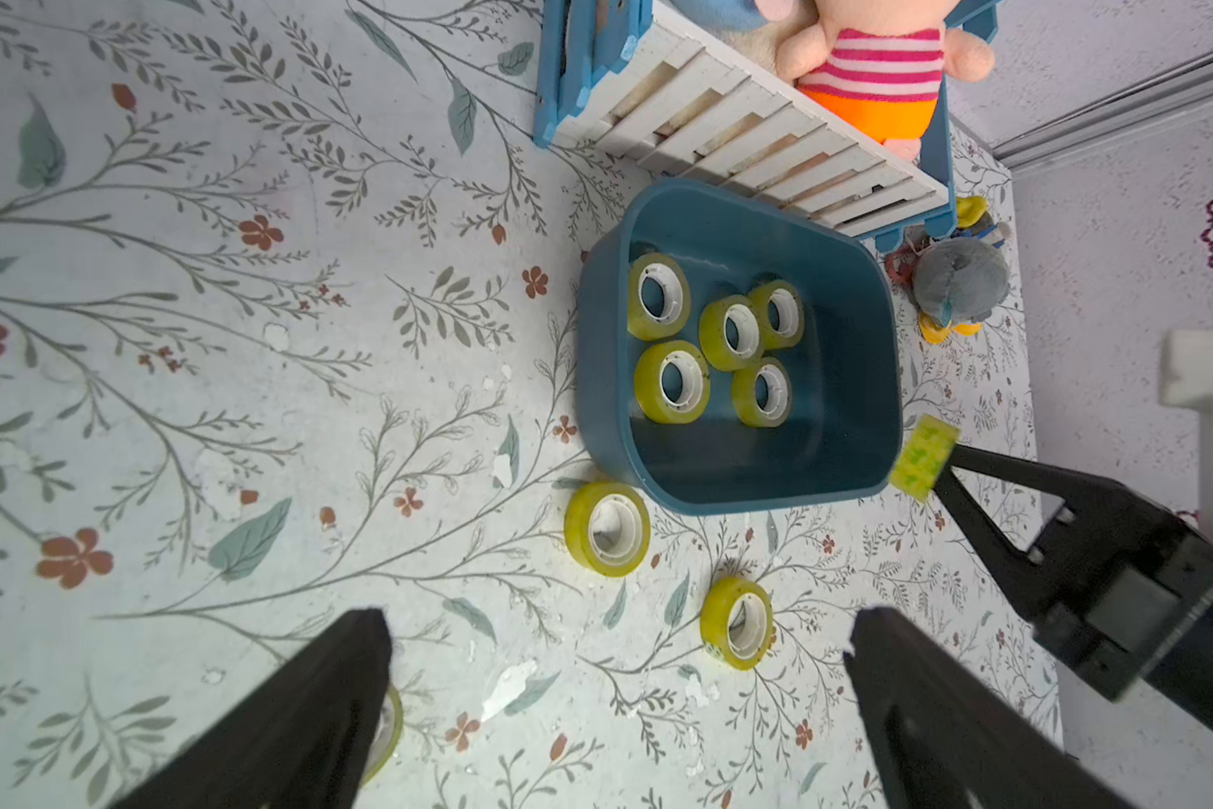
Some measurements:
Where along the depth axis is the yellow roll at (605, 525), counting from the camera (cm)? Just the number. 29.6
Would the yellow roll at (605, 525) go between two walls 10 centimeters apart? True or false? true
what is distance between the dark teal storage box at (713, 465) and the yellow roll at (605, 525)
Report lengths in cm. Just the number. 9.2
